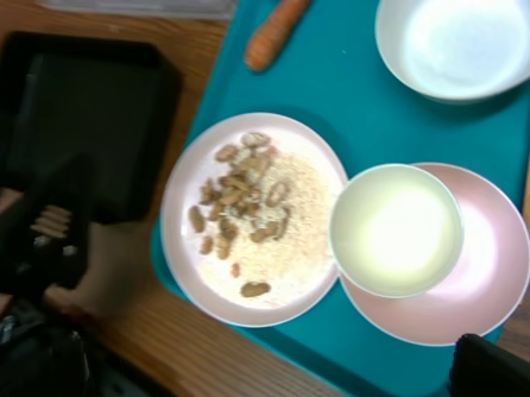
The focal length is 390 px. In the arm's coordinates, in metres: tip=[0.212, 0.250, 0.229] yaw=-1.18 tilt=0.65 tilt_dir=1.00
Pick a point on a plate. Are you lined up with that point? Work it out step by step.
Plate: pixel (473, 301)
Spot straight below the gripper: (364, 293)
Error right in the picture ≈ 0.062 m
Error up in the picture ≈ -0.009 m
Picture right, in the arm's axes = (cos(yaw), sin(yaw)) = (cos(-1.18), sin(-1.18)) = (0.381, -0.925)
Picture up, in the arm's axes = (-sin(yaw), cos(yaw)) = (0.925, 0.381)
Move = error right · picture right + error up · picture up = 0.062 · (0.381, -0.925) + (-0.009) · (0.925, 0.381) = (0.015, -0.061) m
Goal = tip + move = (0.212, 0.250) + (0.015, -0.061) = (0.227, 0.189) m
Distance to move = √(0.015² + (-0.061)²) = 0.063 m
Lined up (within 0.02 m)? 0.063 ≥ 0.02, so no
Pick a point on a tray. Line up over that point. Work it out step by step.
Tray: pixel (330, 87)
Spot straight below the gripper: (364, 293)
Error right in the picture ≈ -0.041 m
Error up in the picture ≈ 0.166 m
Picture right, in the arm's axes = (cos(yaw), sin(yaw)) = (cos(-1.18), sin(-1.18)) = (0.381, -0.925)
Picture up, in the arm's axes = (-sin(yaw), cos(yaw)) = (0.925, 0.381)
Move = error right · picture right + error up · picture up = -0.041 · (0.381, -0.925) + 0.166 · (0.925, 0.381) = (0.138, 0.101) m
Goal = tip + move = (0.212, 0.250) + (0.138, 0.101) = (0.350, 0.351) m
Distance to move = √(0.138² + 0.101²) = 0.171 m
Lined up before the move (within 0.02 m)? 0.171 ≥ 0.02, so no
